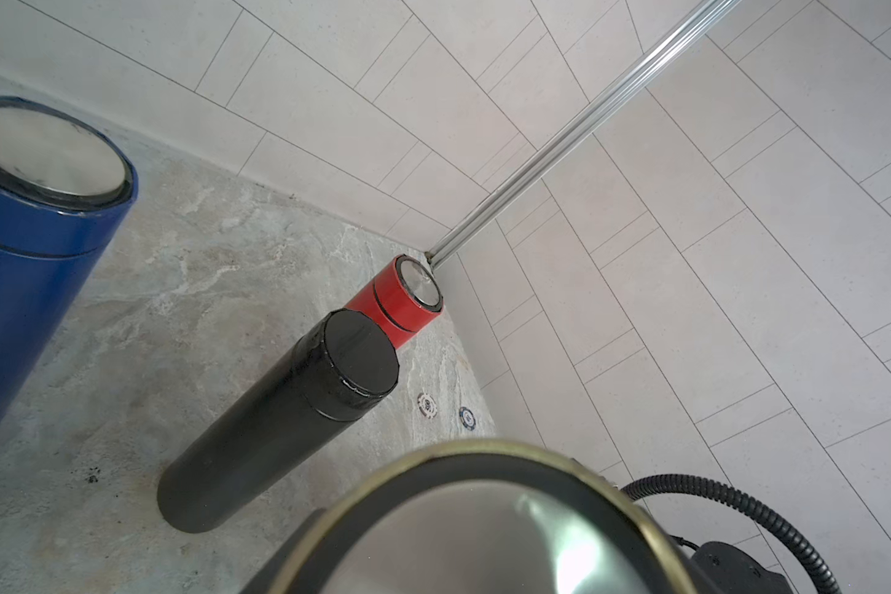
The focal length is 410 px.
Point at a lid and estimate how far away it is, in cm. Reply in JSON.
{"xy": [362, 352], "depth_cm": 26.5}
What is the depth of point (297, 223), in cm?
64.4
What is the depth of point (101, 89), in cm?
47.4
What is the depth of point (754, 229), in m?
0.650
